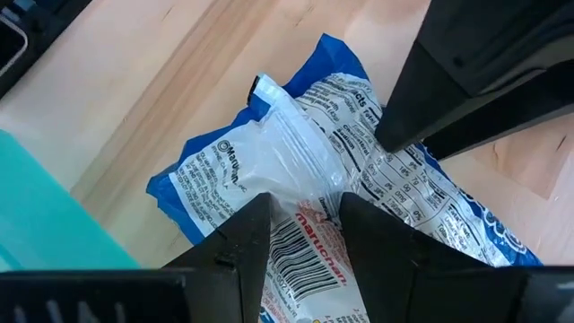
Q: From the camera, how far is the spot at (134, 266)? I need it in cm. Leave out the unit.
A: 13.5
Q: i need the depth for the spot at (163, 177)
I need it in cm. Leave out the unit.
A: 11.9
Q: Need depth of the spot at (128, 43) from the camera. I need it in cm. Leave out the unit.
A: 16.3
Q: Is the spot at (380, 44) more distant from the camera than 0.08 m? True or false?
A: True
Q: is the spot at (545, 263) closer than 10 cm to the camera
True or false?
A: False
